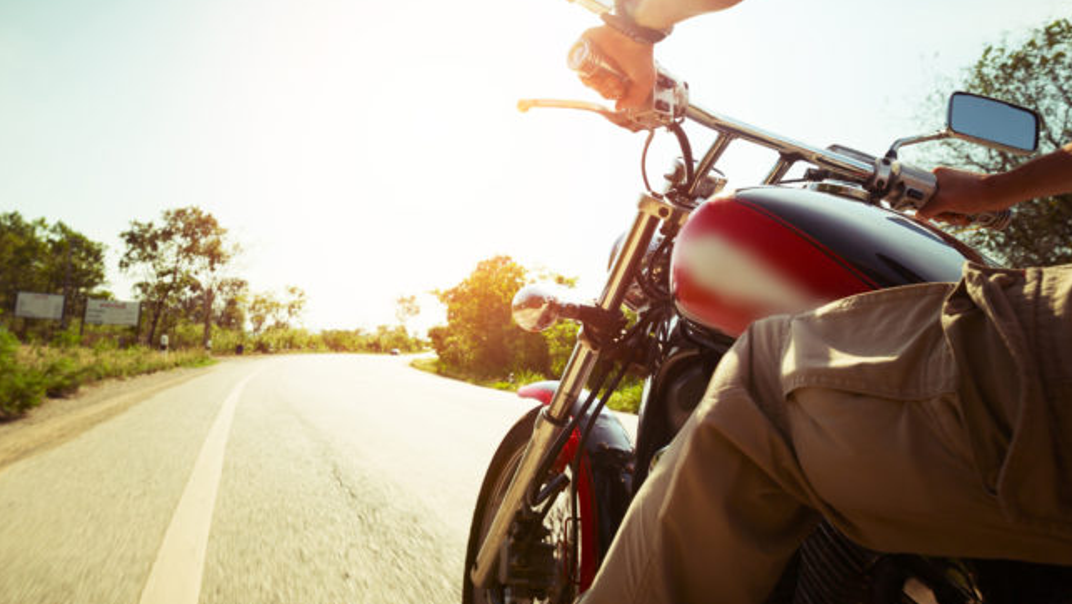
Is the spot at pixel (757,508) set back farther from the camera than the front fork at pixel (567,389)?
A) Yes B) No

B

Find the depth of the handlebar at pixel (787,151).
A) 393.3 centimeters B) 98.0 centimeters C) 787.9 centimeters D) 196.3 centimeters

B

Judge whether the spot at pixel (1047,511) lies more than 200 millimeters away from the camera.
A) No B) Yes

B

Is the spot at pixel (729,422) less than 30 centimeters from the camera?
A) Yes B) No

B

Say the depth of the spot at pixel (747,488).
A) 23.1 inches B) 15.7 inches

A

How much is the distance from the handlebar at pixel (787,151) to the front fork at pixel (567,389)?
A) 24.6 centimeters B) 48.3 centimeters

B

